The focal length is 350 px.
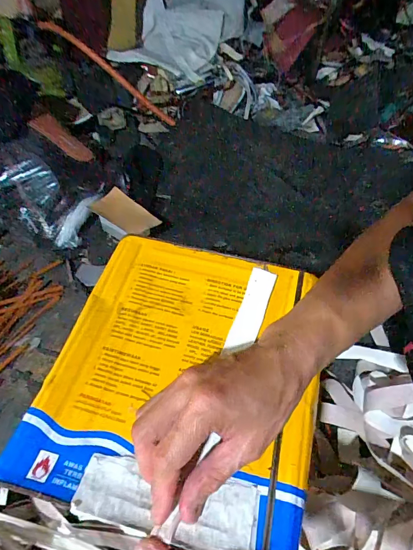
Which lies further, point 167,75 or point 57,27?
point 167,75

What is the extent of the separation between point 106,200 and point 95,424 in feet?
1.90

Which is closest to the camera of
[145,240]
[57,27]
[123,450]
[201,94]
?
[123,450]

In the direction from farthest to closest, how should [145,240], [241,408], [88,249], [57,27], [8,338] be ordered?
[57,27]
[88,249]
[8,338]
[145,240]
[241,408]

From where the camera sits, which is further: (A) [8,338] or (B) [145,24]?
(B) [145,24]

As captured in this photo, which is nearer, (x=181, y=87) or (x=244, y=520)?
(x=244, y=520)

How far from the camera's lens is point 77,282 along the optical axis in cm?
70.4

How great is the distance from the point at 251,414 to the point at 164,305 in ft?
0.51

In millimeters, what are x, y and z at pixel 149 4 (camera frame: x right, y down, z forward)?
(-171, -810, 1055)

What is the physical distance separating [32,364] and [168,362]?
37.1 cm

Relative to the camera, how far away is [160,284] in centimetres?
36.8

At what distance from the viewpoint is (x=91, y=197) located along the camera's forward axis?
803 mm

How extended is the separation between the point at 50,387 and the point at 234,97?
1030 mm

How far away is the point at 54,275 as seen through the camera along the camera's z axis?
71.6 cm

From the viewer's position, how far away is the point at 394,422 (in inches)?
18.78

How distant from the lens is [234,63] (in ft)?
3.68

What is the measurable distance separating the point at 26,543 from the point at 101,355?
0.707 ft

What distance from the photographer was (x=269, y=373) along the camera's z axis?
254 mm

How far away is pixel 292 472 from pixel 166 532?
98 mm

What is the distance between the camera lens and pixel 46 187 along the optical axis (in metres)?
0.78

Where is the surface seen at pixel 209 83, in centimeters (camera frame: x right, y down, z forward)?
(0.8, -58.0, 107.1)

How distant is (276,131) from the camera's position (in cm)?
107.4

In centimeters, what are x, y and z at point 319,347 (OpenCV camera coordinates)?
(9.1, 5.8, 28.1)
